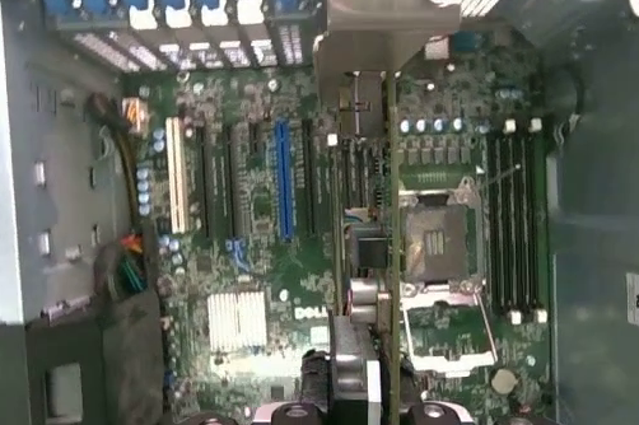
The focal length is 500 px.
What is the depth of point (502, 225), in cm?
39.5
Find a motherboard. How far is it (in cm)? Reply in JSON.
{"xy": [251, 174], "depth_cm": 39.2}
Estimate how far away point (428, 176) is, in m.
0.394
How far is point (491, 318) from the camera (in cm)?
39.8
